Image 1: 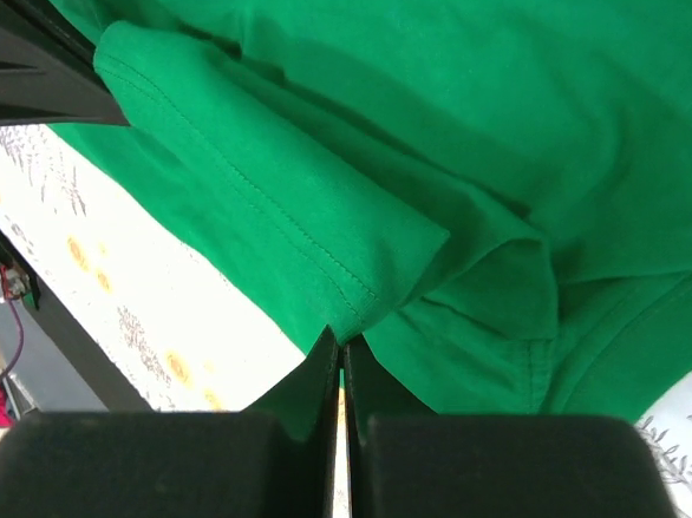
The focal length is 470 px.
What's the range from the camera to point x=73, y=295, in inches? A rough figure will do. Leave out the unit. 18
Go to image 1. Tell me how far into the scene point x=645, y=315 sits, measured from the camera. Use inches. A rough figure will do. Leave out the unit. 5
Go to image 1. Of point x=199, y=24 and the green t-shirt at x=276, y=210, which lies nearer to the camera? green t-shirt at x=276, y=210
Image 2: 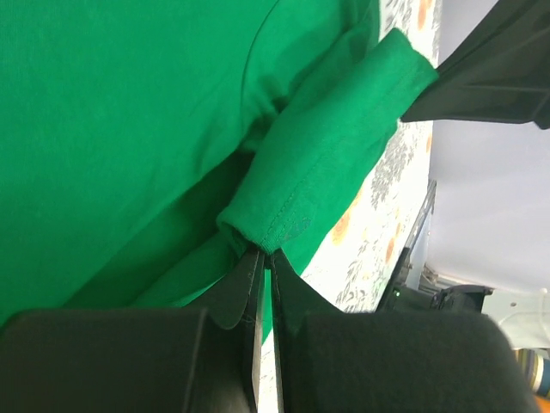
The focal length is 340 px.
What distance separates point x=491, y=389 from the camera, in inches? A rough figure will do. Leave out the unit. 1
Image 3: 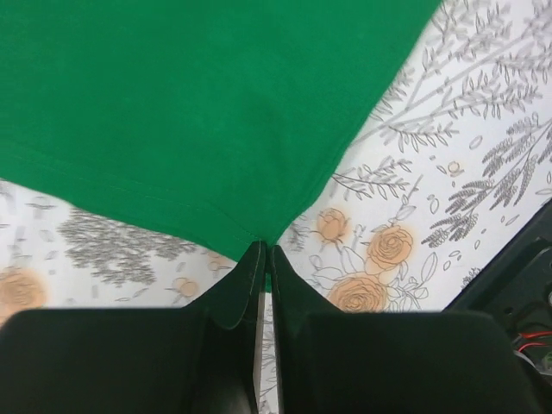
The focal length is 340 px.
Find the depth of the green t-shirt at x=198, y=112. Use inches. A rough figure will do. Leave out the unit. 7
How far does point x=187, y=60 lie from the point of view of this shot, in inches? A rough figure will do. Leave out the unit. 6
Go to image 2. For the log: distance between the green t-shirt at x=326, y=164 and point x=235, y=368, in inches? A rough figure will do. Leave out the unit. 5
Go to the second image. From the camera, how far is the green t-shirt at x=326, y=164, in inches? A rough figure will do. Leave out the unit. 6
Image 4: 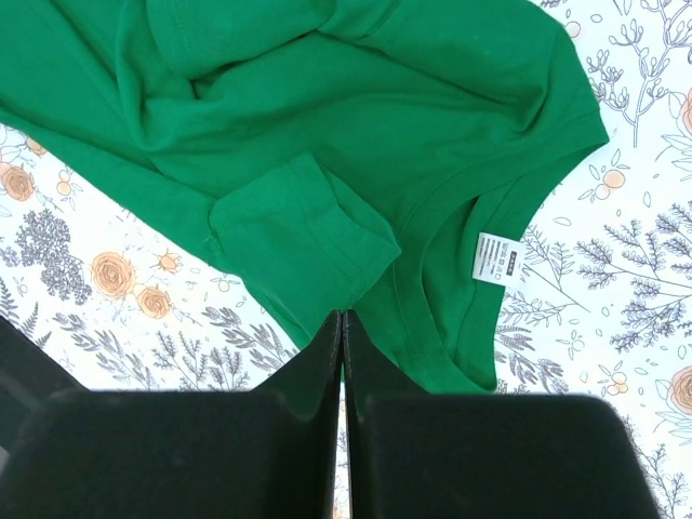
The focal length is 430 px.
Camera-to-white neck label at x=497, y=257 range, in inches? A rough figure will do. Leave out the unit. 11
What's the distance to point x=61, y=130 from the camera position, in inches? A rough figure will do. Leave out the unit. 12
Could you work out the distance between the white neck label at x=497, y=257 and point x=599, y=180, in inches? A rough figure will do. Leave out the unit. 3
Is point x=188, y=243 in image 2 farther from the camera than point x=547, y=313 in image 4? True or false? false
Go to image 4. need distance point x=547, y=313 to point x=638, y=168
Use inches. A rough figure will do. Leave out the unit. 4
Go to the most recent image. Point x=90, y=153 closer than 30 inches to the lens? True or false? true
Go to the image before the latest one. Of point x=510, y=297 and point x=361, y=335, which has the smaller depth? point x=361, y=335
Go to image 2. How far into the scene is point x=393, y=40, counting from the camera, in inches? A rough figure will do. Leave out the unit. 8
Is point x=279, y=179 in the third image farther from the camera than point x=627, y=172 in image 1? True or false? true
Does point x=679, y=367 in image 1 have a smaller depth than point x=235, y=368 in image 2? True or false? false
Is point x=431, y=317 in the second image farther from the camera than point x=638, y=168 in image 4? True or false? false
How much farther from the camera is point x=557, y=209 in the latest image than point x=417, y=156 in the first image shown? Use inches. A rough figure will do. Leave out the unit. 5
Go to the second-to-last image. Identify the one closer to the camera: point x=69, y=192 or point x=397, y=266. point x=69, y=192
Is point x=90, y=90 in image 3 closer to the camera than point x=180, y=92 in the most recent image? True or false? true
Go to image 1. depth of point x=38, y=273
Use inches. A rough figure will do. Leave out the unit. 20
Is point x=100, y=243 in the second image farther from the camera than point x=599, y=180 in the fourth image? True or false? false
